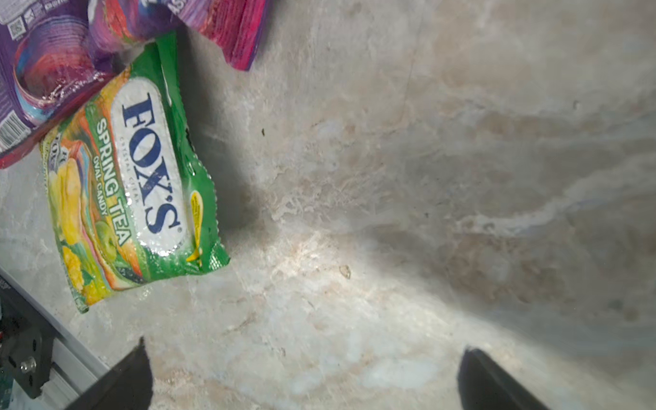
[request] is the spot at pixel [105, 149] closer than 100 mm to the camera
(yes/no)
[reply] No.
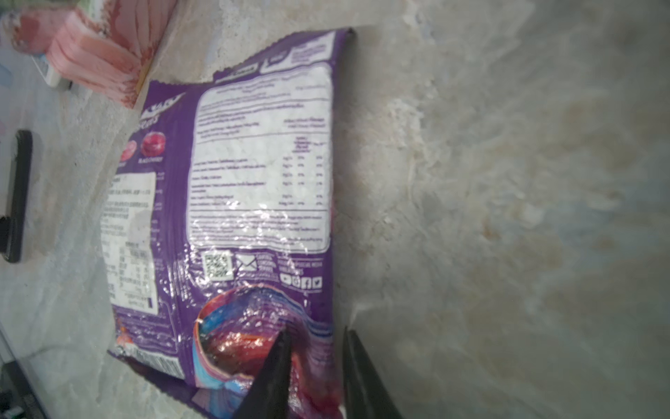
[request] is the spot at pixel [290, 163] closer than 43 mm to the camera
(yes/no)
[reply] No.
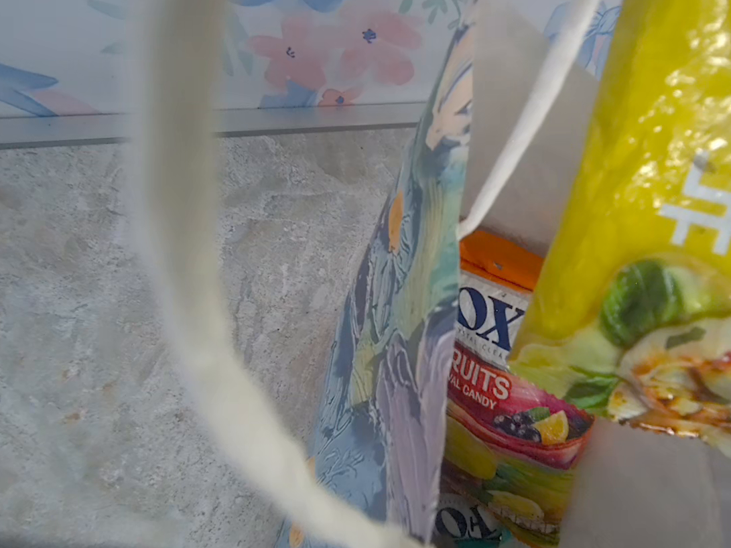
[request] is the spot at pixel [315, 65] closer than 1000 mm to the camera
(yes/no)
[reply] Yes.
